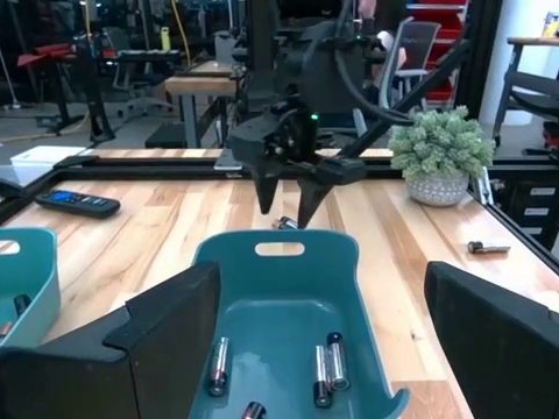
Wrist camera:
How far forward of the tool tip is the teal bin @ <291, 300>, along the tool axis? About 23.3 cm along the axis.
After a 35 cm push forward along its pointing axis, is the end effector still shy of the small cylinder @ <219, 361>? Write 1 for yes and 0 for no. 0
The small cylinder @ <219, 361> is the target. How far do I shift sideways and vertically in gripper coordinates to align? Shift 6.9 cm left and 16.2 cm down.
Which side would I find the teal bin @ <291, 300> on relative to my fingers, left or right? Left, I think.
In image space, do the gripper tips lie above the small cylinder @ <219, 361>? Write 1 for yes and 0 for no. 1.
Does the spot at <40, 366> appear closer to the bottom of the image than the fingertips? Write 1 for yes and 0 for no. 1.
